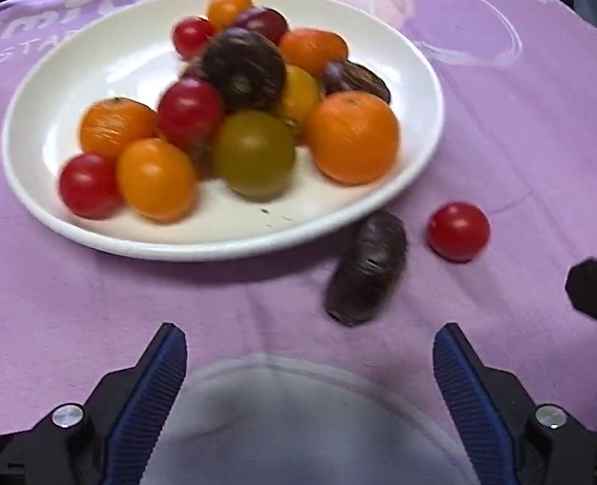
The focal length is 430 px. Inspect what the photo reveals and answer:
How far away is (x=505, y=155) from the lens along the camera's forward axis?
243 millimetres

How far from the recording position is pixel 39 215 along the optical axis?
159 millimetres

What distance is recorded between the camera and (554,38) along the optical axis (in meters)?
0.33

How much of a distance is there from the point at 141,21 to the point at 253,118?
0.579ft

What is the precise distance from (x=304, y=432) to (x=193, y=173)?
0.389 ft

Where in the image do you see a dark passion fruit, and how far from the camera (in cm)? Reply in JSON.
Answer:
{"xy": [366, 269], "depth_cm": 15.6}

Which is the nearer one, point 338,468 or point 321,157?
point 338,468

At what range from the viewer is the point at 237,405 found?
6.22 inches

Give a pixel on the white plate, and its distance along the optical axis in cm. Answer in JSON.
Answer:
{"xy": [65, 91], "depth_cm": 24.1}

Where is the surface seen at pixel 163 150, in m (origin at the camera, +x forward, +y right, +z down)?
(0.178, -0.059, -0.040)

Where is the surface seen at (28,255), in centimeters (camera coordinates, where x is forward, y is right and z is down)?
(18.8, -13.7, 0.8)

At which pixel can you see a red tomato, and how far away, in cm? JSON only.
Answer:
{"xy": [457, 232], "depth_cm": 18.7}

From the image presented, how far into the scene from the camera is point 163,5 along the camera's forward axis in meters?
0.29

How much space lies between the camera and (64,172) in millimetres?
173

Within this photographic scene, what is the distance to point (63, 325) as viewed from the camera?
170mm

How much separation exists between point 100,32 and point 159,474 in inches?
11.25

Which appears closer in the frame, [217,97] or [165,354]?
[165,354]

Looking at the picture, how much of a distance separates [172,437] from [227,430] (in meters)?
0.02

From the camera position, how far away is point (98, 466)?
0.07 metres

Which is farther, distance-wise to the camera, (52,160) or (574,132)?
(574,132)
